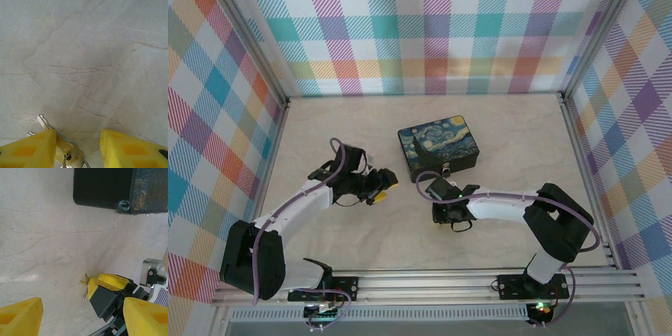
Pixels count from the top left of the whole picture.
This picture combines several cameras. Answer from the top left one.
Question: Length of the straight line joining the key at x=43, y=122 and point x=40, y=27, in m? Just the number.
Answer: 0.065

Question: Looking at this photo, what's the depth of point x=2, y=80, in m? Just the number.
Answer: 0.096

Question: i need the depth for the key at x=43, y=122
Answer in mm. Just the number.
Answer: 97

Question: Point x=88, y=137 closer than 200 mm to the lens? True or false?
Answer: true

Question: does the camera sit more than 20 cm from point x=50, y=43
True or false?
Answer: false

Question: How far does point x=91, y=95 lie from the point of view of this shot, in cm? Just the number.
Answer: 9.0

